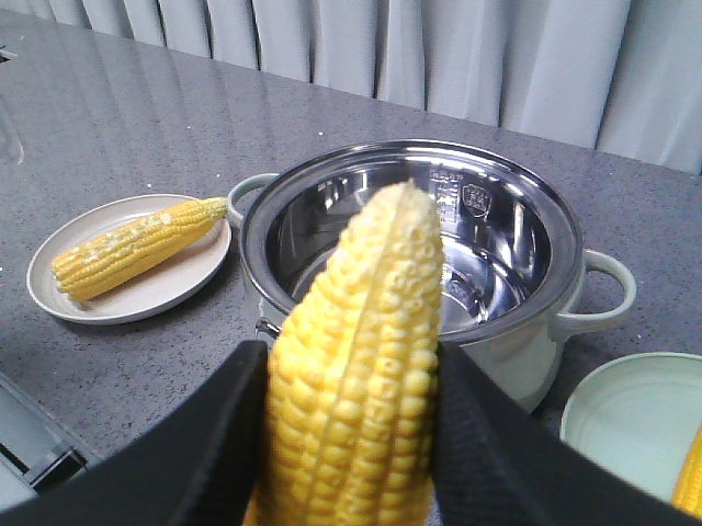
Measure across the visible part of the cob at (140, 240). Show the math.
Physical size ~ 4.8 cm
Endpoints: (131, 221), (152, 266)
Apparent size = sqrt((152 - 131)**2 + (266 - 221)**2) = 50 px
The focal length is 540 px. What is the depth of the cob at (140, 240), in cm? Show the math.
Distance = focal length * physical size / apparent size = 540 * 4.8 / 50 = 51.8 cm
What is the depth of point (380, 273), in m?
0.099
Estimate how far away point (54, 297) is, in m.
0.523
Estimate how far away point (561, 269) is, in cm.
34.7
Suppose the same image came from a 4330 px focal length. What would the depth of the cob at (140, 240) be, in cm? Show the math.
Distance = focal length * physical size / apparent size = 4330 * 4.8 / 50 = 415.7 cm
